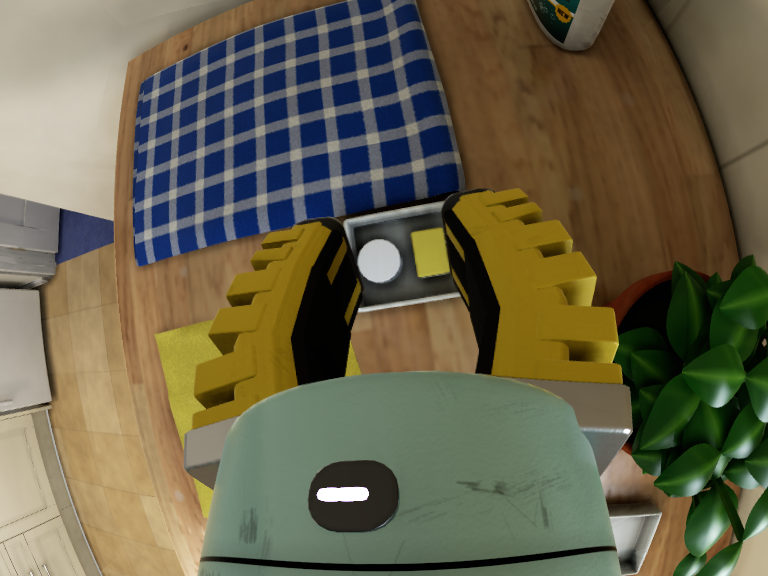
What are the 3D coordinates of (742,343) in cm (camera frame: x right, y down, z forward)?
(12.3, 1.9, 9.1)

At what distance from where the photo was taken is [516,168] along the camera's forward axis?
0.29 metres

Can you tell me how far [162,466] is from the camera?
13.10 inches

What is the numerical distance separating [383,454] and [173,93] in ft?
1.47

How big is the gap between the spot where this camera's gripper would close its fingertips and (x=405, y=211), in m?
0.17

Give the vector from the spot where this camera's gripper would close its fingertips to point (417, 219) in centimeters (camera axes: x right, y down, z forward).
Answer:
(2.1, -4.6, 17.7)

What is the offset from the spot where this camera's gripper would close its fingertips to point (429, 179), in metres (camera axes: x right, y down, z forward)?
(0.030, -0.076, 0.170)

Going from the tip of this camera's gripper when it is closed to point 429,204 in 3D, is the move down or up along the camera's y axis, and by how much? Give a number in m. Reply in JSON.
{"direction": "up", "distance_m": 0.054}

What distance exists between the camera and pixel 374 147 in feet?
0.99

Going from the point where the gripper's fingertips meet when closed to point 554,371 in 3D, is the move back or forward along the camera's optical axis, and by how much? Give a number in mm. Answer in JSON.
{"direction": "back", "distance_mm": 58}

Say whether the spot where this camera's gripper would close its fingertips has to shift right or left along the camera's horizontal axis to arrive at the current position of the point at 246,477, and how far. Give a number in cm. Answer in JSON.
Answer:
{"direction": "left", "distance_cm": 2.2}

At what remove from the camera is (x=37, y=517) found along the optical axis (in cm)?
116.9

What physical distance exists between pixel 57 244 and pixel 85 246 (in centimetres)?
26.5

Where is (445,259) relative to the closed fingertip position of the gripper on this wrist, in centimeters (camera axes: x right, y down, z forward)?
(3.9, -1.3, 15.7)

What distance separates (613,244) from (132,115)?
0.52 meters

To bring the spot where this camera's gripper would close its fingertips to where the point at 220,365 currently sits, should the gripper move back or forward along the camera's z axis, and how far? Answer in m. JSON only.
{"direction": "back", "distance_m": 0.040}

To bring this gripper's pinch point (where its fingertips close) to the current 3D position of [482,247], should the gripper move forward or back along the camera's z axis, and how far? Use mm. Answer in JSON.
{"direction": "back", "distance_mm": 27}

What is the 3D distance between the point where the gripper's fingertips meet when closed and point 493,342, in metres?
0.05

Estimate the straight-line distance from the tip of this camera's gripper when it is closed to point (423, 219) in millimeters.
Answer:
184

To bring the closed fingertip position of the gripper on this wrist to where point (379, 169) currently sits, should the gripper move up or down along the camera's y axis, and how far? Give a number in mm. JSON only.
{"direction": "up", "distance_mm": 88}
